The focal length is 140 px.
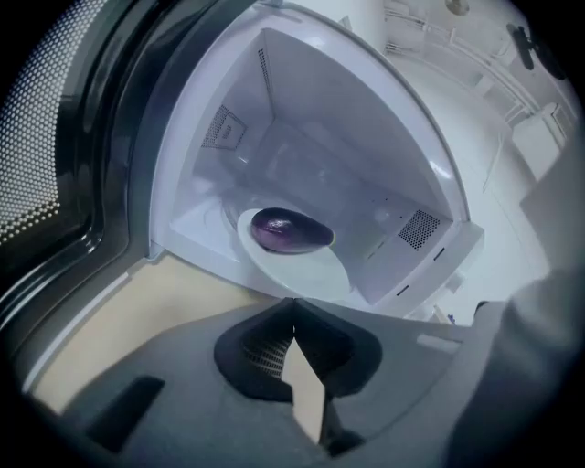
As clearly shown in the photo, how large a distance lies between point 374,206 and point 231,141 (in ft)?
1.023

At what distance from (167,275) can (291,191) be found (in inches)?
12.31

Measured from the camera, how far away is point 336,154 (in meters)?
0.299

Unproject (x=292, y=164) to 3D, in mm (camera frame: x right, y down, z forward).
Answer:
(-3, -166, 321)

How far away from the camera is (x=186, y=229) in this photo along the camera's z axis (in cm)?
11.2

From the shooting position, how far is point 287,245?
14.3 centimetres

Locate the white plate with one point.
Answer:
[311,271]

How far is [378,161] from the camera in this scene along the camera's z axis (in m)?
0.199

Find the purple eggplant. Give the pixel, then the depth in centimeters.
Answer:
(291, 228), 14.1 centimeters

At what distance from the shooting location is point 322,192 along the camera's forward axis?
1.164ft

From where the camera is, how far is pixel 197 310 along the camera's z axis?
0.106 metres

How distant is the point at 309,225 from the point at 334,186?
0.246 m

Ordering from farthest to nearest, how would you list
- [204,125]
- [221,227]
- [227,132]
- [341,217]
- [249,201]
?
[341,217] → [249,201] → [227,132] → [221,227] → [204,125]

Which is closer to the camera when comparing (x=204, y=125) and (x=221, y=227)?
(x=204, y=125)

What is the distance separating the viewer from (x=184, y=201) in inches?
4.27

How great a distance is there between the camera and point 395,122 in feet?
0.283

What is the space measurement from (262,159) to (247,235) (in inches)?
9.94

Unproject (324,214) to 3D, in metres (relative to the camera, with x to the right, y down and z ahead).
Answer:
(0.089, -0.049, 0.379)

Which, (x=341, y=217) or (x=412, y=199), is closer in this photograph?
(x=412, y=199)
